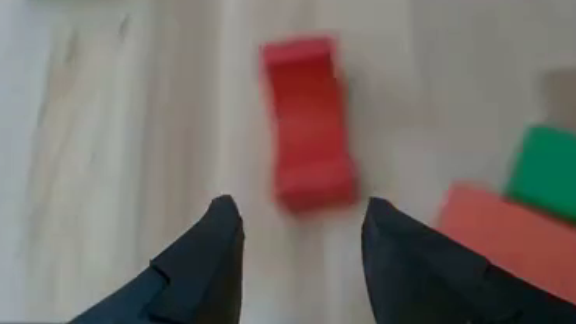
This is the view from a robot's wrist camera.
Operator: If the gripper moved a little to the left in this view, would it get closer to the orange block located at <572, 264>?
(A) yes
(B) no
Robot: B
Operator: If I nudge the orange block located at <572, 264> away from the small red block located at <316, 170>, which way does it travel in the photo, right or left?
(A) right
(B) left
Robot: A
